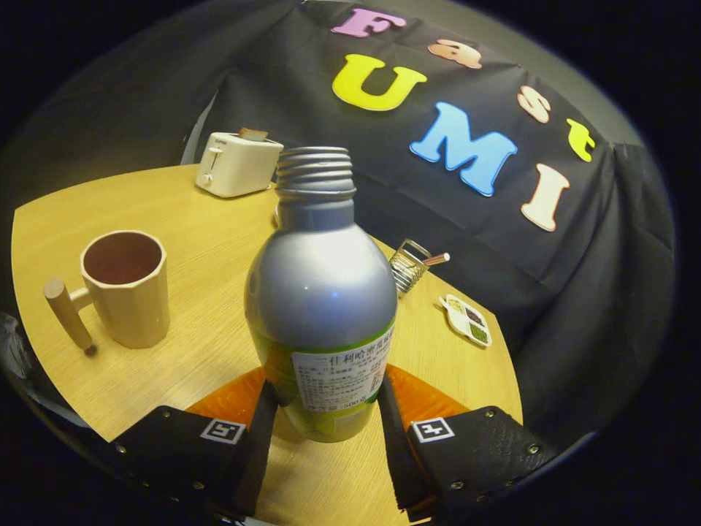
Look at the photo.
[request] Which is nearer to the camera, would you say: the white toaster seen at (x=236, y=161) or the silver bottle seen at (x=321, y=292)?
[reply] The silver bottle, it seems.
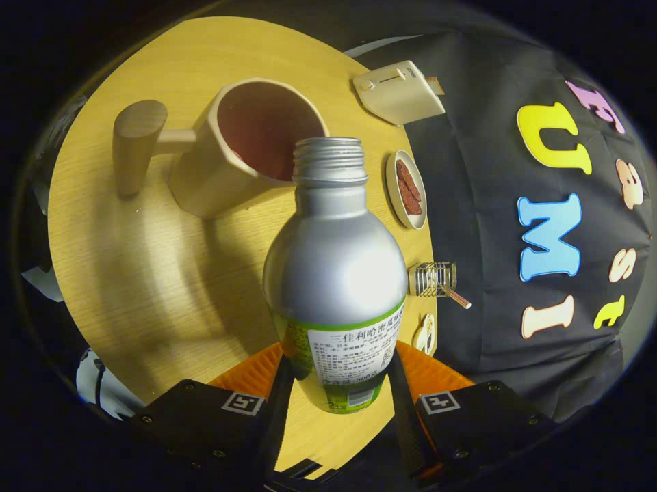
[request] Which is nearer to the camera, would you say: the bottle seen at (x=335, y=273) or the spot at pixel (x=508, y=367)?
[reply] The bottle seen at (x=335, y=273), it seems.
